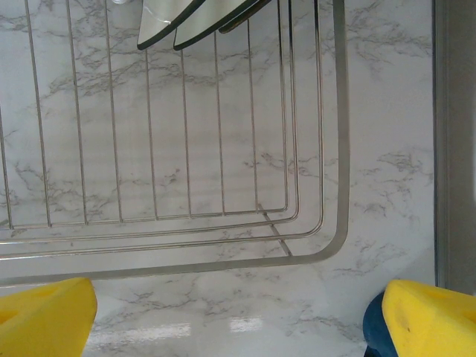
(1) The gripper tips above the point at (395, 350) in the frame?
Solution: Yes.
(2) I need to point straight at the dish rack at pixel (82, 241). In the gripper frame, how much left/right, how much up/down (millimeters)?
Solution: Left by 150 millimeters, down by 95 millimeters.
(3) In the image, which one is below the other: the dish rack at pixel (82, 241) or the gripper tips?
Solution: The gripper tips.
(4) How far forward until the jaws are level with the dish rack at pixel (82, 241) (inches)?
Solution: 6.1 inches.
